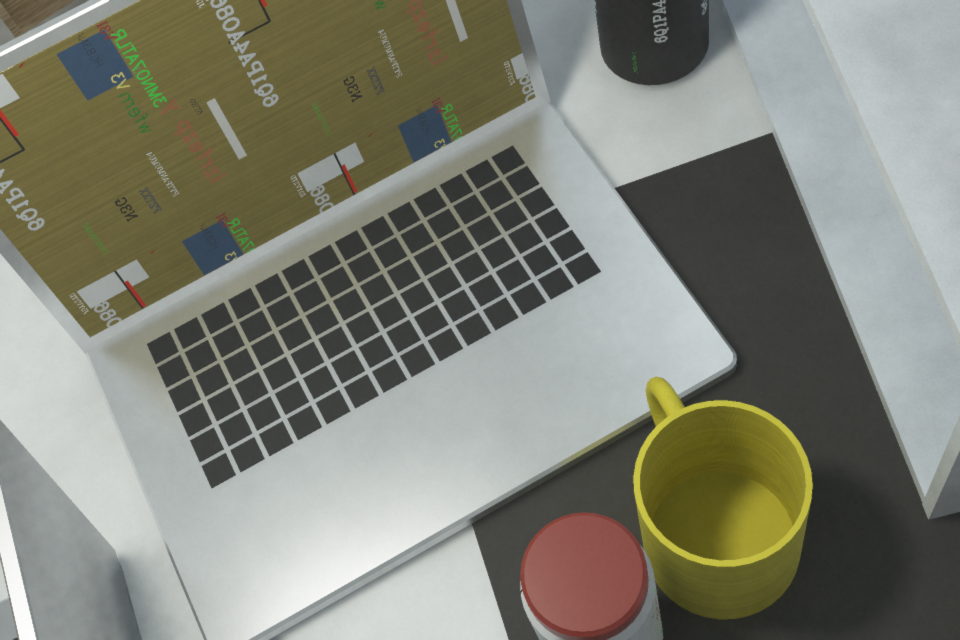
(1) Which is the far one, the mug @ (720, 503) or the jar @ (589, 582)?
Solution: the mug
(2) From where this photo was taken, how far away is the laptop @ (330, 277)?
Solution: 792mm
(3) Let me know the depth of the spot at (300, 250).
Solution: 807mm
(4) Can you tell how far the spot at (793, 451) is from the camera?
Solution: 613mm
